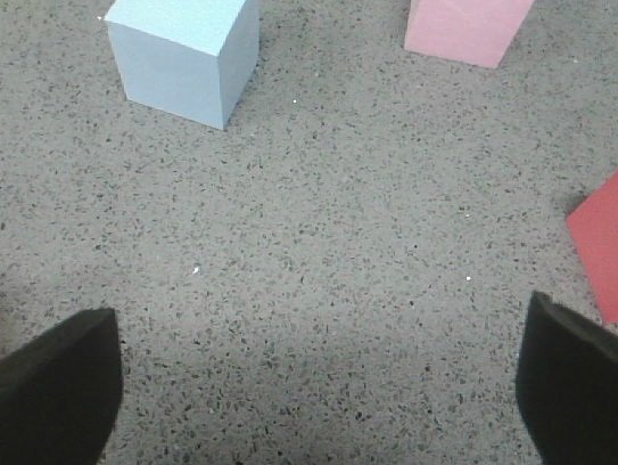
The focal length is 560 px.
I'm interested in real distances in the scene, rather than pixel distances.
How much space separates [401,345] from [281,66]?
7.33 inches

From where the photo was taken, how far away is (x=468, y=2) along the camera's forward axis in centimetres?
32.2

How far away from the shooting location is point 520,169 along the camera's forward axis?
33.0cm

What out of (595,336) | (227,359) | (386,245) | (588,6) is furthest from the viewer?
(588,6)

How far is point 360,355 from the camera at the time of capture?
0.896 ft

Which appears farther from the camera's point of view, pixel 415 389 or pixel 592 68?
pixel 592 68

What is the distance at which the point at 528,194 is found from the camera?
0.323 m

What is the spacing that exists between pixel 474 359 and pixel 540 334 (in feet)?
0.638

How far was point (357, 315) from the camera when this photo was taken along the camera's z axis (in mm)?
281

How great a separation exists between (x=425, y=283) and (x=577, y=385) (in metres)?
0.211

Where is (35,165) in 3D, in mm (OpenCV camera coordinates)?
(-146, -36, 302)

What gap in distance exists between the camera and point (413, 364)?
0.897 feet

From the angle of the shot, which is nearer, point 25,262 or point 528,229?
point 25,262

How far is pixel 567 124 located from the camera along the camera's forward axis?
34.9cm

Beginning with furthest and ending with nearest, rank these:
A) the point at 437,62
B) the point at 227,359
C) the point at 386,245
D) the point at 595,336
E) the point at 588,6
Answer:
the point at 588,6 → the point at 437,62 → the point at 386,245 → the point at 227,359 → the point at 595,336

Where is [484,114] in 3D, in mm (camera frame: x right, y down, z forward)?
(110, -74, 346)

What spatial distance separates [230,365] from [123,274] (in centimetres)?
7.0

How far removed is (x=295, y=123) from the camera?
13.02 inches

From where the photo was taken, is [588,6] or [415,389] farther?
[588,6]

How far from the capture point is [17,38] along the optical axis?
1.111ft

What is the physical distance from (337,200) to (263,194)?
0.041m

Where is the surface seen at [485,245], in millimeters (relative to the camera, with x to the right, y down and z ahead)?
(97, 7, 306)

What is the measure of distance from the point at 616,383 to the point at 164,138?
0.281 metres
